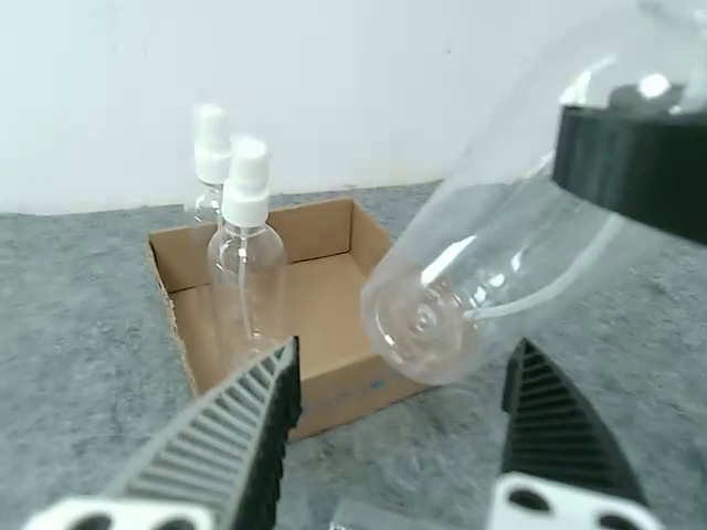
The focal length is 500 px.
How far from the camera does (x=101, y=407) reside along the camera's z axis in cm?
28.5

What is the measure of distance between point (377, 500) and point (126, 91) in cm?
35.8

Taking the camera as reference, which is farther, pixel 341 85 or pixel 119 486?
pixel 341 85

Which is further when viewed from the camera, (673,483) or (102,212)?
(102,212)

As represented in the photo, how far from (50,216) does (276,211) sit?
215 mm

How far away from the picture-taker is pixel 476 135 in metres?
0.541

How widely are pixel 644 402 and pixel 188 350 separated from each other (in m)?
0.298

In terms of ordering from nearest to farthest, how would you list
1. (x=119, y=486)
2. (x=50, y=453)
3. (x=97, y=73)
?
1. (x=119, y=486)
2. (x=50, y=453)
3. (x=97, y=73)

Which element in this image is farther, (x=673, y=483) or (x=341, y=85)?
(x=341, y=85)

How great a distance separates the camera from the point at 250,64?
42.3cm

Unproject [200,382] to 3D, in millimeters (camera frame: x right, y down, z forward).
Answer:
(-93, 70, 304)

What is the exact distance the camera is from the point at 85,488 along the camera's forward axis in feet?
0.812

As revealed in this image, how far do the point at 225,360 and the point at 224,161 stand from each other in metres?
0.125

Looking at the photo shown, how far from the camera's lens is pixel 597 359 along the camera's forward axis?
0.352 metres

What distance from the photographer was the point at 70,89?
389mm

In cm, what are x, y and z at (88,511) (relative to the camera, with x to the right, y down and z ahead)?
(-3.7, 3.4, 6.9)

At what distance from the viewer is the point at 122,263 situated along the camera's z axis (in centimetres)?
39.1

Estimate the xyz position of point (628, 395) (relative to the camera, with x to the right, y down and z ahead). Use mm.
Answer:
(180, 84, 327)

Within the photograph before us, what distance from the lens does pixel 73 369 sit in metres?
0.305

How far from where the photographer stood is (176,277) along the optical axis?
360mm

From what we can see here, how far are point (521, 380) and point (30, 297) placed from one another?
0.360m

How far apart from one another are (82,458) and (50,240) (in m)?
0.217

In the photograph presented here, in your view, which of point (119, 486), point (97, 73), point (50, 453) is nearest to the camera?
point (119, 486)
